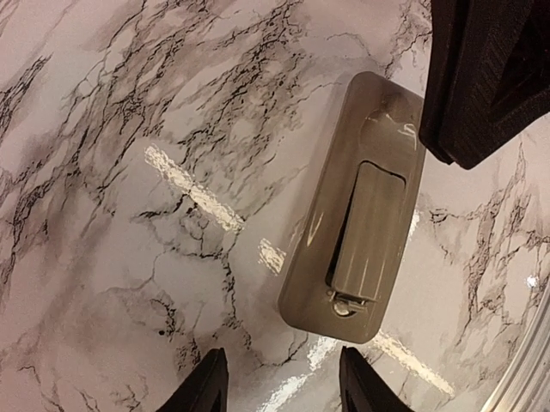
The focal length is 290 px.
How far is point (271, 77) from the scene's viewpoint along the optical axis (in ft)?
0.477

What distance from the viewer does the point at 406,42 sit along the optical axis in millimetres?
162

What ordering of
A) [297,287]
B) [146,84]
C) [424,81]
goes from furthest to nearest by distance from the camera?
[424,81] → [146,84] → [297,287]

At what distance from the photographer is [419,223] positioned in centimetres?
14.6

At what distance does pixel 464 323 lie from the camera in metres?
0.143

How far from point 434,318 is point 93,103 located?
226mm

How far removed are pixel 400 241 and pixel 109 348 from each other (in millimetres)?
151

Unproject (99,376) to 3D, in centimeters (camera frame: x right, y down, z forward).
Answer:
(-9.5, 8.6, 11.5)

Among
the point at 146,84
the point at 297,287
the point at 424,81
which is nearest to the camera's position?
the point at 297,287

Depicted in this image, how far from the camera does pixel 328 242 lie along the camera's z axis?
11.7 centimetres

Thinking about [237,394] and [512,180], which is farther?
[512,180]

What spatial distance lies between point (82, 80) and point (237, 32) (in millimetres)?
97

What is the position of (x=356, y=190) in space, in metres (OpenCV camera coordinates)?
(0.031, -0.009, 0.118)

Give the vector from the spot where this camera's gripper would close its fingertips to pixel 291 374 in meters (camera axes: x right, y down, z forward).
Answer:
(0.005, 0.027, 0.035)

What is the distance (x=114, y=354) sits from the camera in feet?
0.386

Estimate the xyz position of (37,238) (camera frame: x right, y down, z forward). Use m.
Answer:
(-0.131, 0.014, 0.119)

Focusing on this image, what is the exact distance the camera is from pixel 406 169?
124 mm

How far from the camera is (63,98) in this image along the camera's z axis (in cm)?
12.9

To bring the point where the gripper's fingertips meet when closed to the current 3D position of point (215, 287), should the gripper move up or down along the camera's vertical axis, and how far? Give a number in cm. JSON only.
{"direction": "up", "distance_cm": 1.8}

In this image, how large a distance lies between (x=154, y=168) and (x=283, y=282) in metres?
0.083

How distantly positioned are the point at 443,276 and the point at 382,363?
0.059m

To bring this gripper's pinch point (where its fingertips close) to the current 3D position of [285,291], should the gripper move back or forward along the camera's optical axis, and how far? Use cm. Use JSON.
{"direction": "forward", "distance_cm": 2.5}

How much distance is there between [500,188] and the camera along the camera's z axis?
0.158 metres

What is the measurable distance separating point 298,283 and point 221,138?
0.078 metres

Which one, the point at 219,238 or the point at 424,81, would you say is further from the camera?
the point at 424,81

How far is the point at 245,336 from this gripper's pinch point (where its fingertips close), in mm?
39
